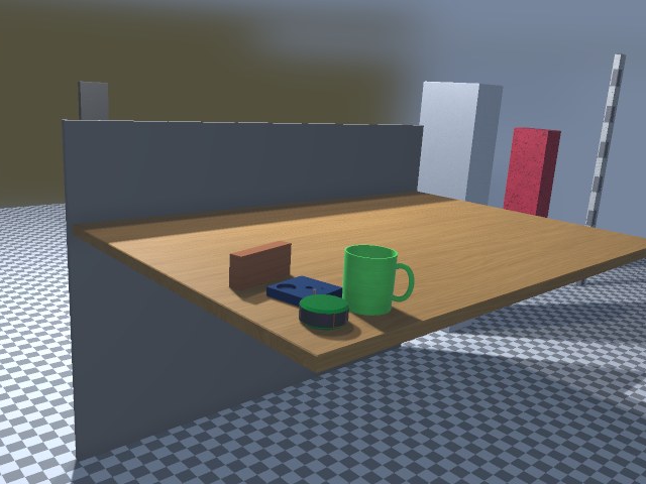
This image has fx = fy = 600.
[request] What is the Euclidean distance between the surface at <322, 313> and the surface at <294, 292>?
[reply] 14cm
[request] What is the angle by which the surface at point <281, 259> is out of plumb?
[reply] 0°
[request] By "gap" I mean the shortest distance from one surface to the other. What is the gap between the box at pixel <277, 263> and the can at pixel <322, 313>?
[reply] 16cm
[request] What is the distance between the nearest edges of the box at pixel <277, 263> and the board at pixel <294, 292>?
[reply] 5cm
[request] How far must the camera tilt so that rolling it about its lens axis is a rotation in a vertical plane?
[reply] 14°
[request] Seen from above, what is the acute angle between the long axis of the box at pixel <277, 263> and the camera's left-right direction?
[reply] 55°
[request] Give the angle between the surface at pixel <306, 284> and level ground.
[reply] 1°
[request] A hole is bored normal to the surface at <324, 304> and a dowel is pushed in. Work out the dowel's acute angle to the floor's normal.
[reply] 0°
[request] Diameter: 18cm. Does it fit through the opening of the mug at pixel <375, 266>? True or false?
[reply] false
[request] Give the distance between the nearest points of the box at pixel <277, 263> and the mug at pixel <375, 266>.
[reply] 17cm
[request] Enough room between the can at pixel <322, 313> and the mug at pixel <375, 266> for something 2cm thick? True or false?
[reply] true
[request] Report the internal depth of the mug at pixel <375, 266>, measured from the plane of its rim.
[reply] 10cm
